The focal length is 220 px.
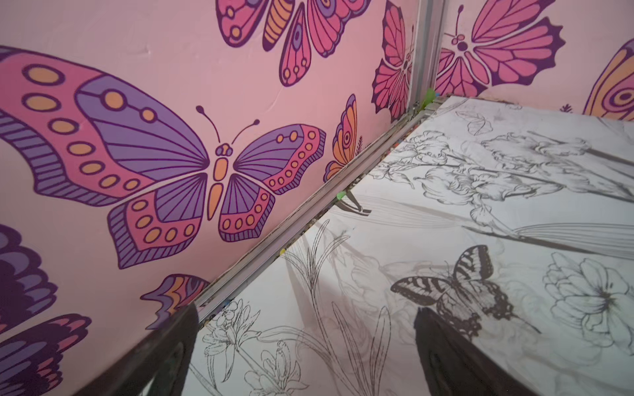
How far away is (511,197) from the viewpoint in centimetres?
22.3

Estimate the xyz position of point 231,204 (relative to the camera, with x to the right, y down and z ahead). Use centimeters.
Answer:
(-8.2, 1.1, 25.2)

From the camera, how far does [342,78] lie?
0.966 feet

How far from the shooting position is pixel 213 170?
0.22m

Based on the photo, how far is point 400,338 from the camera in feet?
0.53

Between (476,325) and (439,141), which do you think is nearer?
(476,325)

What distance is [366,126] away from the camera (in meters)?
0.38

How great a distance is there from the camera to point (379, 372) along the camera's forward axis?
15.1 centimetres

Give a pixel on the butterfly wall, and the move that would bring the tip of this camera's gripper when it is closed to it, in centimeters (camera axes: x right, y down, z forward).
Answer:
(205, 103), offset (-8.5, -12.4, 10.0)

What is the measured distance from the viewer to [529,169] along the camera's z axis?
24.2cm

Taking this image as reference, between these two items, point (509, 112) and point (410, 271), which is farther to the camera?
point (509, 112)

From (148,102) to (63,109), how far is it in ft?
0.15

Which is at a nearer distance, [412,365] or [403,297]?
[412,365]

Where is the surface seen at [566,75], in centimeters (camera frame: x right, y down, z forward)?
(35.4, -14.9, 30.0)

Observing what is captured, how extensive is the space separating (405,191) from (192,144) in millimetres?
227

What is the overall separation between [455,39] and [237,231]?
44.3 centimetres

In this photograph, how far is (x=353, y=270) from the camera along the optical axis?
0.20m

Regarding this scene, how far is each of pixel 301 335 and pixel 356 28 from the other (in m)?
0.32
